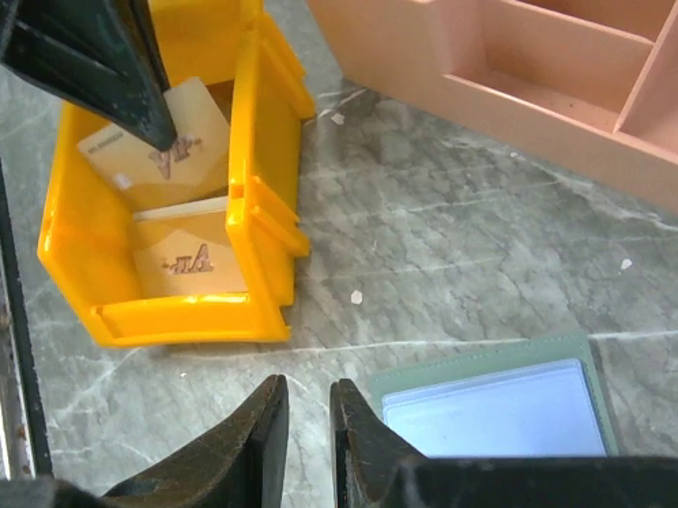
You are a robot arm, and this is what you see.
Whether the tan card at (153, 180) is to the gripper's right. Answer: No.
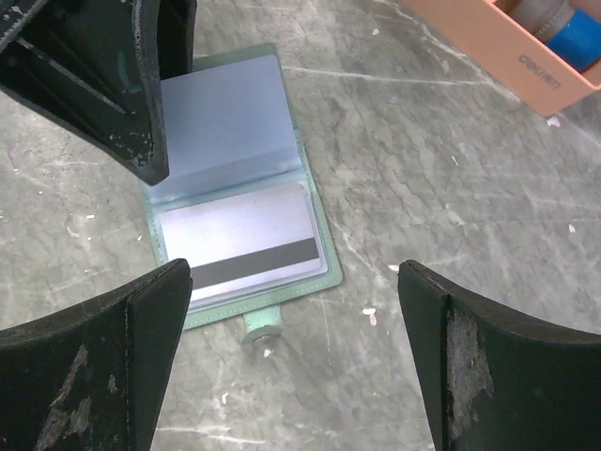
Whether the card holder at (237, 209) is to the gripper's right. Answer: No.
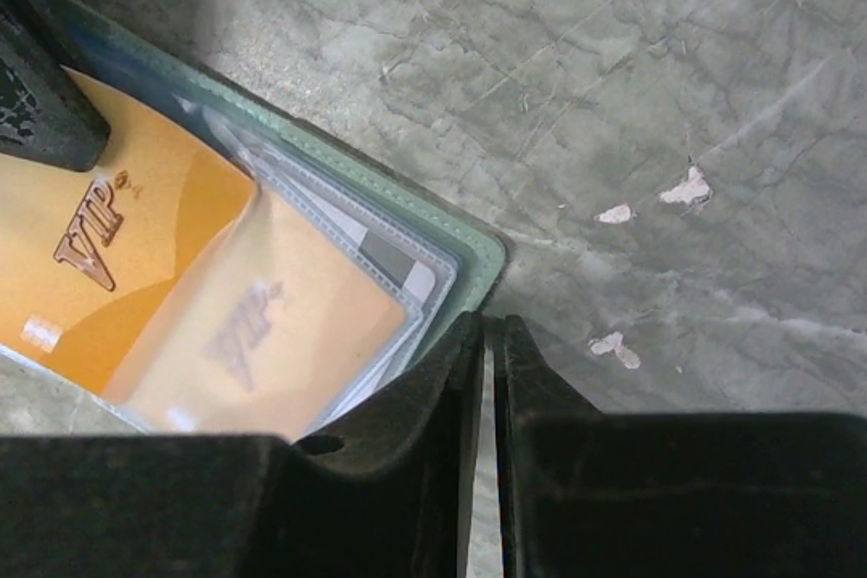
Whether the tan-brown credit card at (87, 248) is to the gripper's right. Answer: No.
